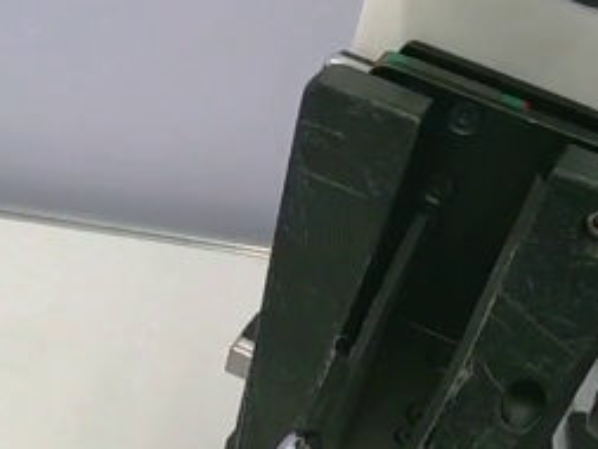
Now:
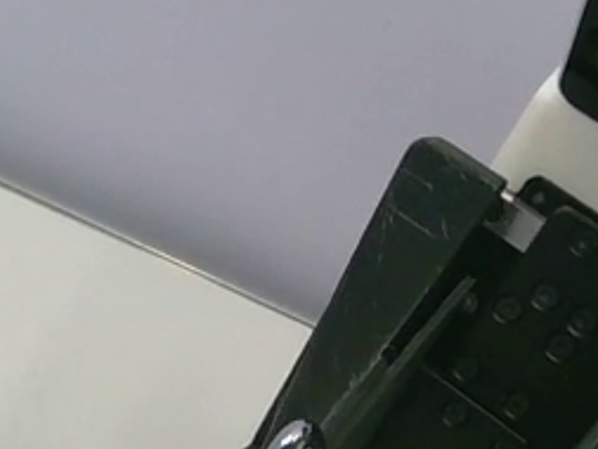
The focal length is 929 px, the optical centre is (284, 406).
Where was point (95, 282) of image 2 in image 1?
[152, 291]
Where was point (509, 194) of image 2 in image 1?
moved
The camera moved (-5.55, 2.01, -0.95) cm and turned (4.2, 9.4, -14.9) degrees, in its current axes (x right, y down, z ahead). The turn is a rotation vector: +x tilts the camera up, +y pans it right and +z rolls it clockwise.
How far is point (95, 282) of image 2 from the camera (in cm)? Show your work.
Same point in image 1: (152, 291)
Lens distortion: small
Corrected for the turn = (152, 291) rotated by (-4.2, -9.4, 14.9) degrees = (21, 305)
Shift in x = 21 - 95 = -74 px
Pixels from centre = 21 - 284 = -263 px
Depth = (focal length * move right - pixels from centre * move ahead) / shift = (929 * (-5.55) - (-263) * (-0.95)) / (-74) = (-5155.95 - 249.85) / (-74) = -5405.8 / (-74) = 73.1 cm
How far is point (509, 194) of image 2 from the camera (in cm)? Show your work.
Same point in image 1: it moved, so can't triangulate
Estimated depth: about 21.6 cm
